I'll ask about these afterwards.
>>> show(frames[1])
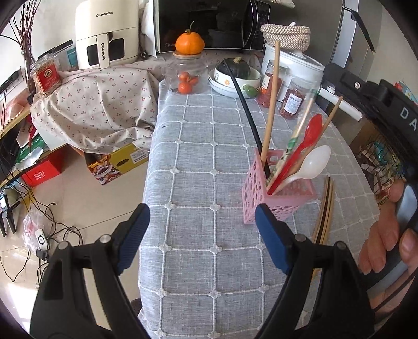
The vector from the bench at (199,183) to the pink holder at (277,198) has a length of 15 centimeters.
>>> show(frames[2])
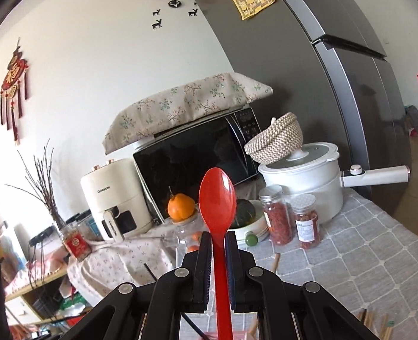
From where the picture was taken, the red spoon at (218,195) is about 13 centimeters away.
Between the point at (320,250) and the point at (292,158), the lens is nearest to the point at (320,250).
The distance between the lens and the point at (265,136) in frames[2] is 43 centimeters.
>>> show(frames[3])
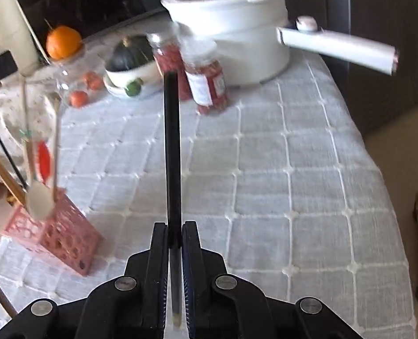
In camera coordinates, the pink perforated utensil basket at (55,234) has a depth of 26 centimeters.
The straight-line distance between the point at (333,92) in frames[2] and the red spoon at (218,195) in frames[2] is 58 centimeters.
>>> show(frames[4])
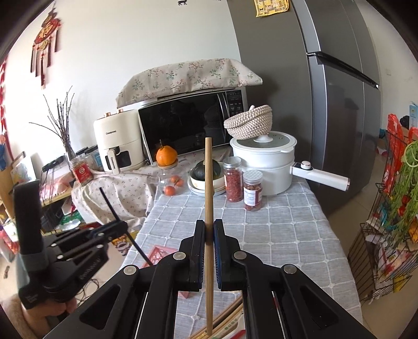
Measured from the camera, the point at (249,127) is 47 centimeters away.
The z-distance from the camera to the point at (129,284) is 5 centimeters.
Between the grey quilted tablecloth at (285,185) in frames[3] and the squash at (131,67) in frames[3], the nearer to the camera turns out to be the grey quilted tablecloth.
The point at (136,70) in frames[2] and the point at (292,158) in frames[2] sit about 86 centimeters from each other.
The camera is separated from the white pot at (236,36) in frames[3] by 40 centimeters.
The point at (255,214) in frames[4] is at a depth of 48 centimeters.
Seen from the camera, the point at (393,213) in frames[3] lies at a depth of 28 centimeters.
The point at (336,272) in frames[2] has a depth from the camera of 25 centimeters.
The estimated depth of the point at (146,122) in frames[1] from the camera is 57 centimeters.
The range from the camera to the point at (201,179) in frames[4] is 58 centimeters.
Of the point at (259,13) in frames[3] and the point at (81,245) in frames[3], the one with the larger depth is the point at (259,13) in frames[3].
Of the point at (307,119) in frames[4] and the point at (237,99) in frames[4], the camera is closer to the point at (307,119) in frames[4].
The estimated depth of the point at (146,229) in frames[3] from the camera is 34 centimeters.
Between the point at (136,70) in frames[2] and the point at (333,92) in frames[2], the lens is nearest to the point at (333,92) in frames[2].
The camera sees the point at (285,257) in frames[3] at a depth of 28 centimeters.
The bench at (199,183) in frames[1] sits 28 centimeters from the camera.
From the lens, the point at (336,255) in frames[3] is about 27 centimeters away.
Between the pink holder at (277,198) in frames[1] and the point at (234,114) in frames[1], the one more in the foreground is the pink holder at (277,198) in frames[1].
